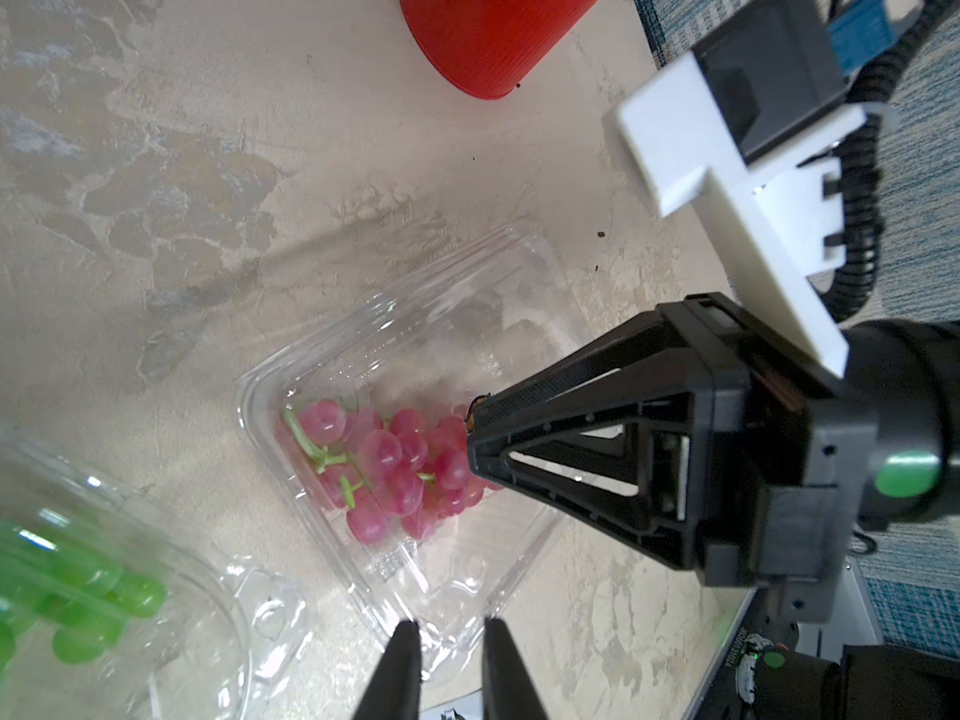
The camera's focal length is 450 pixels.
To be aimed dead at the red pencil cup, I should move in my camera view up.
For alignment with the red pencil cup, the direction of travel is right.
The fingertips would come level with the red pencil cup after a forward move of 28.0 cm.
